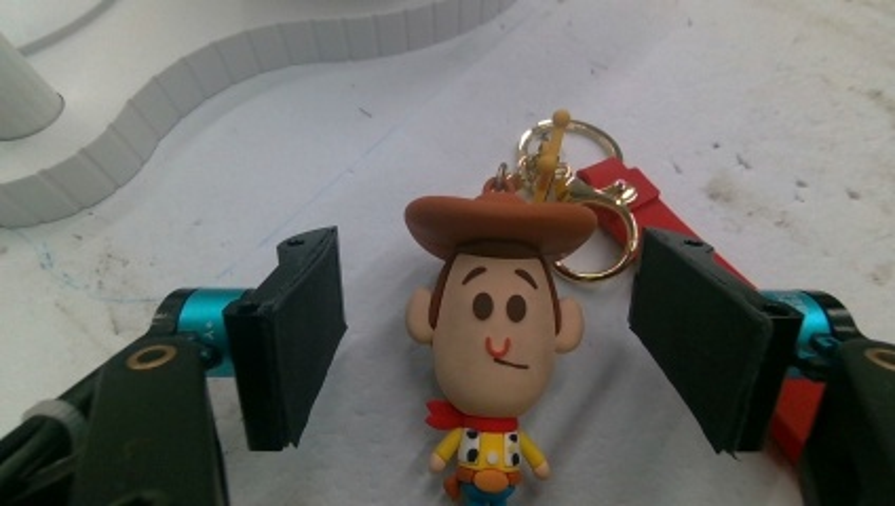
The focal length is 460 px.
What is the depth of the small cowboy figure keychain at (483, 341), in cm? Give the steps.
Physical span ≈ 3.2 cm
Edge pixels: (421, 341), (579, 341)
Span in the image = 579 − 421 = 158 px
Depth = focal length × physical span / span in the image = 460 × 3.2 / 158 = 9.3 cm
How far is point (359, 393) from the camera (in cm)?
10.1
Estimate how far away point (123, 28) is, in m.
0.145
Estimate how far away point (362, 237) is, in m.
0.122
